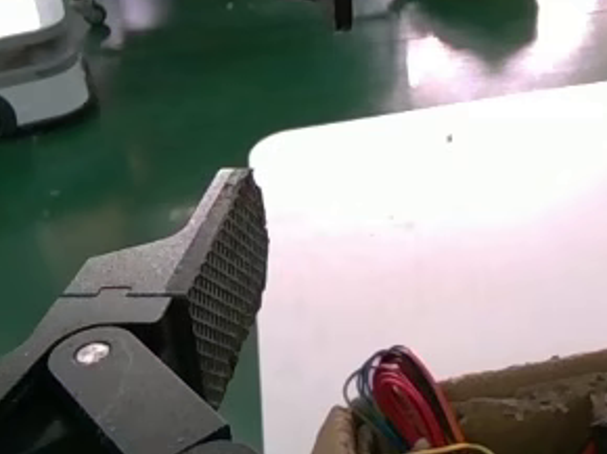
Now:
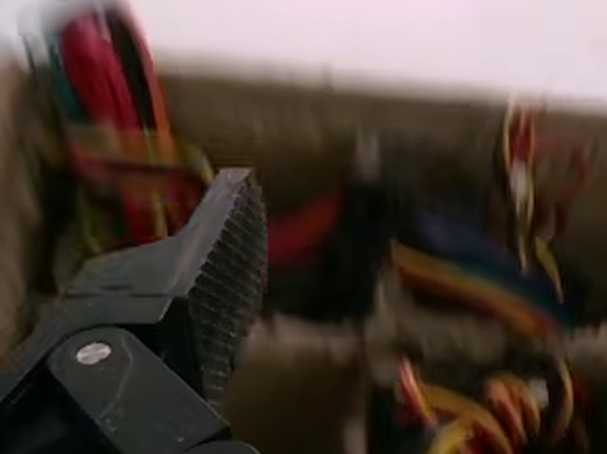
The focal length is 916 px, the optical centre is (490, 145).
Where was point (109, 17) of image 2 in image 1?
[395, 352]
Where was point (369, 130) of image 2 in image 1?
[598, 389]
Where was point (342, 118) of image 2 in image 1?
[576, 387]
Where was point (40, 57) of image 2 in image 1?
[356, 402]
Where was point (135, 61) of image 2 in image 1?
[422, 379]
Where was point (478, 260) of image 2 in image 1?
out of view
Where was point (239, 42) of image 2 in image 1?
[459, 344]
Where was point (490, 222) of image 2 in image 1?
out of view
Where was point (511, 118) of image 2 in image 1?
out of view
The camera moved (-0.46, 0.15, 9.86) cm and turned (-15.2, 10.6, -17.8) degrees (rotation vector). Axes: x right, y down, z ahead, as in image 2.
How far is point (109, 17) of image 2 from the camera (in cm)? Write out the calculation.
Same point in image 1: (395, 352)
Lens distortion: small
With the camera's turn undone = (395, 352) rotated by (15.2, -10.6, 17.8) degrees = (201, 46)
Parallax in x = 201 − 109 = 92 px
Pixels from centre = 201 − 490 = -289 px
Depth = (focal length × move right − pixels from centre × move ahead) / parallax = (916 × (-0.46) − (-289) × 9.86) / 92 = (-421.36 − (-2849.54)) / 92 = 2428.18 / 92 = 26.4 cm
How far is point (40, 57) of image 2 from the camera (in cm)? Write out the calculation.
Same point in image 1: (356, 402)
Lens distortion: small
With the camera's turn undone = (356, 402) rotated by (15.2, -10.6, 17.8) degrees = (148, 82)
Parallax in x = 148 − 40 = 108 px
Pixels from centre = 148 − 490 = -342 px
Depth = (focal length × move right − pixels from centre × move ahead) / parallax = (916 × (-0.46) − (-342) × 9.86) / 108 = (-421.36 − (-3372.12)) / 108 = 2950.76 / 108 = 27.3 cm
